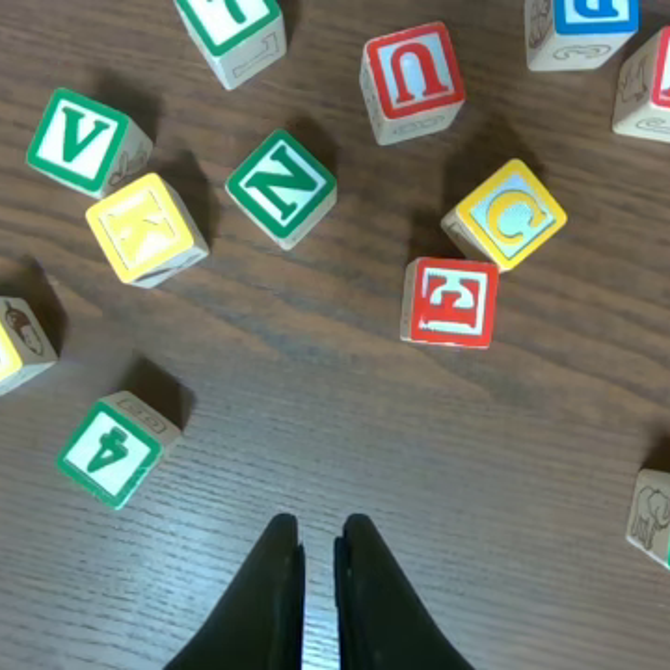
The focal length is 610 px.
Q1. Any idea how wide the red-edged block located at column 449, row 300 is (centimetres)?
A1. 3.1 centimeters

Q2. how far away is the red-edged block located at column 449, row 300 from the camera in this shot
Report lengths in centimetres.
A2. 21.3 centimeters

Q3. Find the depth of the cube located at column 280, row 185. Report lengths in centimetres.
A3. 21.3 centimeters

